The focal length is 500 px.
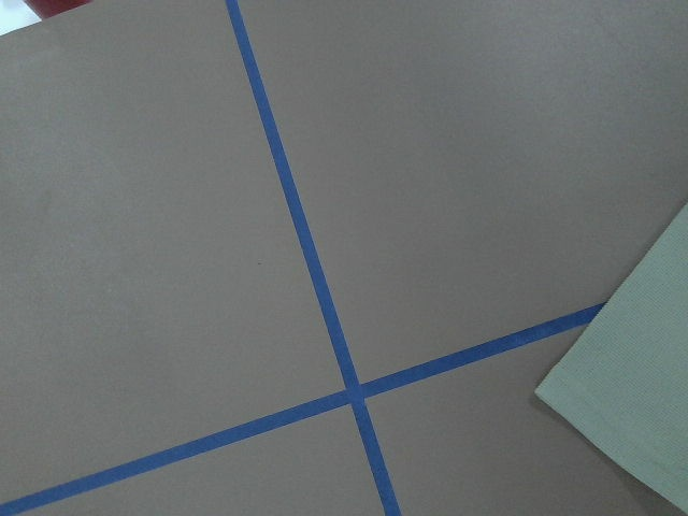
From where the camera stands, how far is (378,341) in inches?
14.06

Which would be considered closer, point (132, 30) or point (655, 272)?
point (655, 272)

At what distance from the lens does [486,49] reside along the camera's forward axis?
40.0 centimetres

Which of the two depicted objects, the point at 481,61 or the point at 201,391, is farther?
the point at 481,61

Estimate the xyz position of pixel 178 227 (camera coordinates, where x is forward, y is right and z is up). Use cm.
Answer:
(39.2, -13.0, 2.6)

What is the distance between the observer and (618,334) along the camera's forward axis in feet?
1.12

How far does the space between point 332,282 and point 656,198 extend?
0.793 feet

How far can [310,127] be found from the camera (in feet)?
1.31

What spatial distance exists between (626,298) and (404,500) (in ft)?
0.67

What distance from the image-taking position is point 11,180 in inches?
16.37

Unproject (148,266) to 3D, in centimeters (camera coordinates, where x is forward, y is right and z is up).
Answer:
(38.7, -15.1, -0.4)

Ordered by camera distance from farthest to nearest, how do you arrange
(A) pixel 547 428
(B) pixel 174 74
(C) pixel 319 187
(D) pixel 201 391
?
(B) pixel 174 74
(C) pixel 319 187
(D) pixel 201 391
(A) pixel 547 428

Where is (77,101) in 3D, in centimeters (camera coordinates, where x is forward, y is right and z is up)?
(42.6, -22.8, 13.6)

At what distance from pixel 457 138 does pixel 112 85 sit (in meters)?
0.29

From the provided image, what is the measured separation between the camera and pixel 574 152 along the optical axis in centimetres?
37.4

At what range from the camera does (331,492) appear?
33.8cm

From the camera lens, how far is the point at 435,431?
340mm

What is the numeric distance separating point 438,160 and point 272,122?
0.14 meters

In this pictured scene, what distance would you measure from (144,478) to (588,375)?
31.5 cm

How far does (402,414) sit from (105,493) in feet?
0.71

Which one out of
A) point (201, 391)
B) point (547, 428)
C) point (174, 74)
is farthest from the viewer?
point (174, 74)

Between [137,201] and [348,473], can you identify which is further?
[137,201]

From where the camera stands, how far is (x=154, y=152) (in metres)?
0.41
